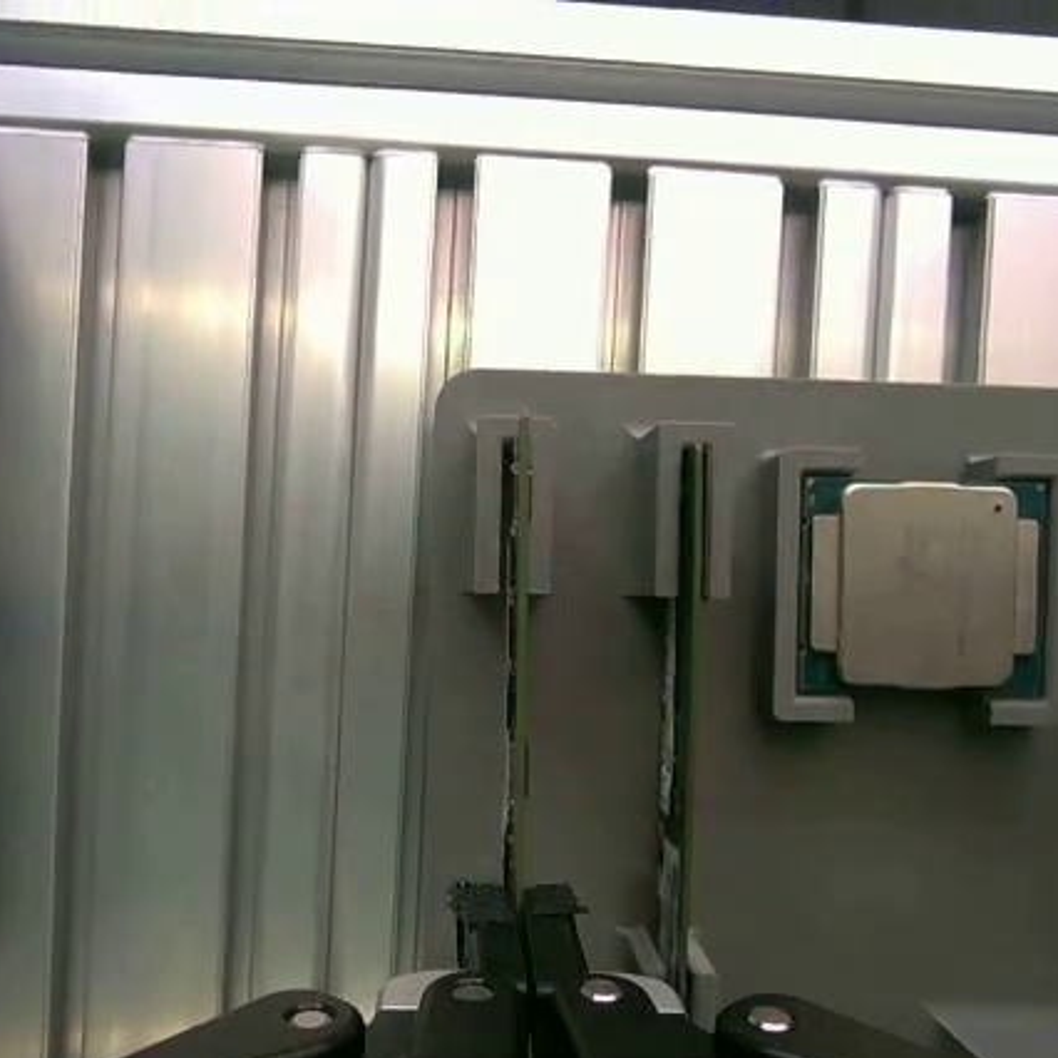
Q1. What's the depth of the square silver processor @ (927, 569) in this frame, in millimetres? No need to be exact.
A1. 205 millimetres

Q2. Find the true width of the square silver processor @ (927, 569). Report lengths in millimetres. No need to be exact.
A2. 38 millimetres

